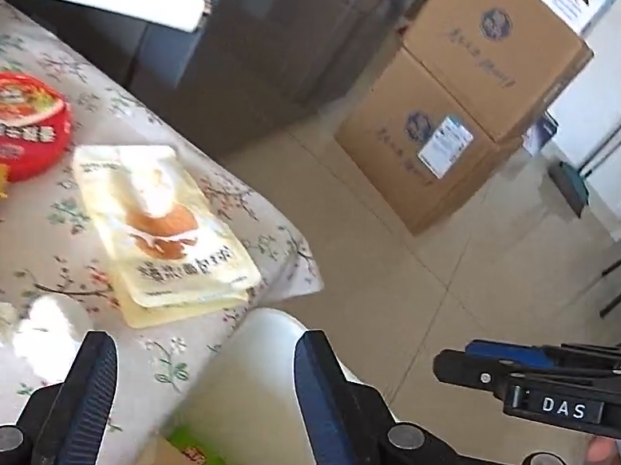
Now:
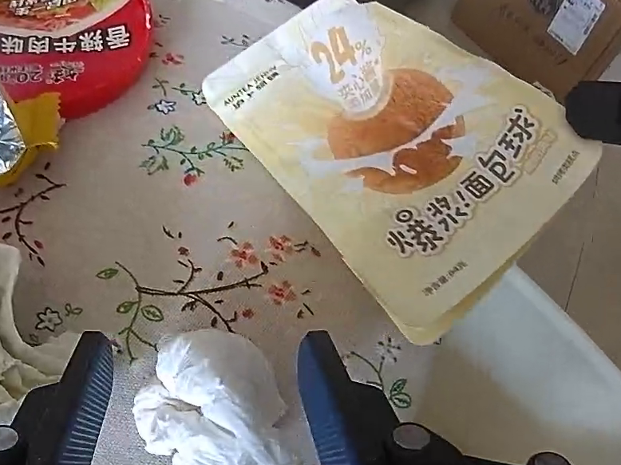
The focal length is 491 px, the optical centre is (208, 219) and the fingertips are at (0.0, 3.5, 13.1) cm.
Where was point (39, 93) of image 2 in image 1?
out of view
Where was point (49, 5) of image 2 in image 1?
[6, 100]
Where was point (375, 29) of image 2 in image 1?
[176, 179]
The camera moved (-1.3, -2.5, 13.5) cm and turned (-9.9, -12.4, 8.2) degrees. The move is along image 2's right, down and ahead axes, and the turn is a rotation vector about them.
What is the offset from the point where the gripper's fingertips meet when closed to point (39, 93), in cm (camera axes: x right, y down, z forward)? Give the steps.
In image 1: out of view, so can't triangulate
Depth by eye: about 19.5 cm
Right of the camera: about -7.2 cm
Down from the camera: about -5.3 cm
From the fingertips = (right, down, depth) - fingertips = (-7.2, -5.3, 19.5) - (0.0, 3.5, 13.1) = (-7.2, -8.8, 6.4) cm
Between the fingers? no
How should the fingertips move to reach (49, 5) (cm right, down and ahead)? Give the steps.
In image 1: (6, 100)
Lens distortion: too large to triangulate
Depth by eye: about 23.8 cm
Right of the camera: about -8.6 cm
Down from the camera: about -11.6 cm
From the fingertips = (right, down, depth) - fingertips = (-8.6, -11.6, 23.8) - (0.0, 3.5, 13.1) = (-8.6, -15.1, 10.7) cm
Between the fingers? no
